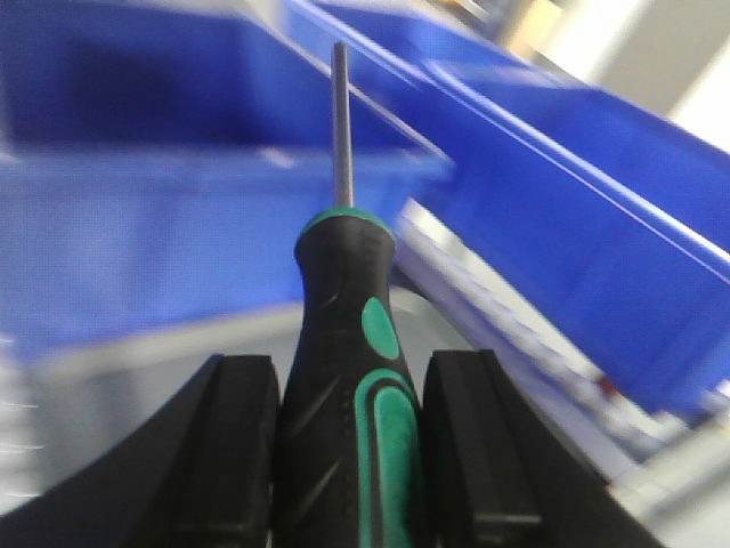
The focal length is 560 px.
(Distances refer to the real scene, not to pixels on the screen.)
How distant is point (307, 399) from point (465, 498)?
0.032 meters

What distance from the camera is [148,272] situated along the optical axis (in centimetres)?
40.8

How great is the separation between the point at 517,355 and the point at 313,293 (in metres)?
0.500

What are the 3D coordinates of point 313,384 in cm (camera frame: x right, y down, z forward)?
(-0.7, 2.3, 9.7)

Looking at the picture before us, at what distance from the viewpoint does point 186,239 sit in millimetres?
407

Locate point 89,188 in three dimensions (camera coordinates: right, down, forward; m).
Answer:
(-0.159, -0.037, 0.345)

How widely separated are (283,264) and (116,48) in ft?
1.427

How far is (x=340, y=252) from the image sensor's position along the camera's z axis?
12.7 cm

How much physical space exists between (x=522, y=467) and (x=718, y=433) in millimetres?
498

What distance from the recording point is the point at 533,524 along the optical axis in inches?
2.71

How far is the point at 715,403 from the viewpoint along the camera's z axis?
0.501 m

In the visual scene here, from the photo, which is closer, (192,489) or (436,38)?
(192,489)

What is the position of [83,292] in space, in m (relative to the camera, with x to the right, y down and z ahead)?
(-0.184, 0.029, 0.389)

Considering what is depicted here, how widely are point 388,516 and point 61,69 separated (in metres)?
0.763

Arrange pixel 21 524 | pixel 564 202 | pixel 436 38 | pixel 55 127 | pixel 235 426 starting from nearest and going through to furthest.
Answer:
pixel 21 524 → pixel 235 426 → pixel 564 202 → pixel 55 127 → pixel 436 38

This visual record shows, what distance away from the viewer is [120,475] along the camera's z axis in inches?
2.90

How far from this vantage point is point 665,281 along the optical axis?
0.490 meters

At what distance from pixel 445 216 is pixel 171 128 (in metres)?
0.408

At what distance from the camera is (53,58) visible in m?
0.689

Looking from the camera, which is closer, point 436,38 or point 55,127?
point 55,127

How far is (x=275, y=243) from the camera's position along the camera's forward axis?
17.99 inches

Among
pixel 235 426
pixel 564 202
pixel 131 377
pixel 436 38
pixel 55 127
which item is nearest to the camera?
pixel 235 426

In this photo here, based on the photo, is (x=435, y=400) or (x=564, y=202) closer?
(x=435, y=400)
